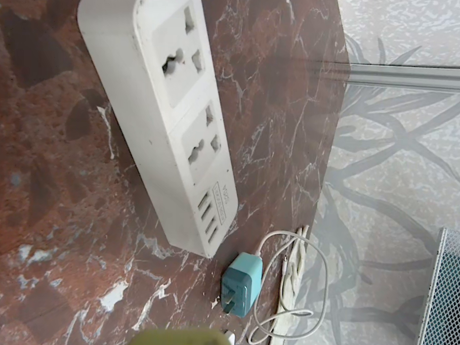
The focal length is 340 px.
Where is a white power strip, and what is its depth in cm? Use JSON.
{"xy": [160, 99], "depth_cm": 14.8}
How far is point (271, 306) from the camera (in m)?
0.520
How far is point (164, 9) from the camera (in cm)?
13.9
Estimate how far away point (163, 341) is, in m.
0.082
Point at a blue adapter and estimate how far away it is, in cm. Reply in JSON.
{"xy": [243, 289], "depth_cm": 31.7}
